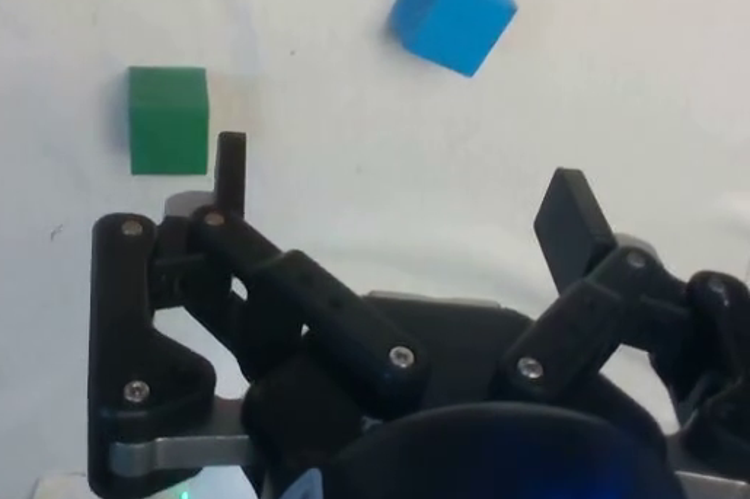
width of the green cube at x=169, y=101 in scene ... 47 mm
the green cube at x=169, y=101 distance from viewpoint ... 540 mm
true length of the green cube at x=169, y=101 ... 68 mm
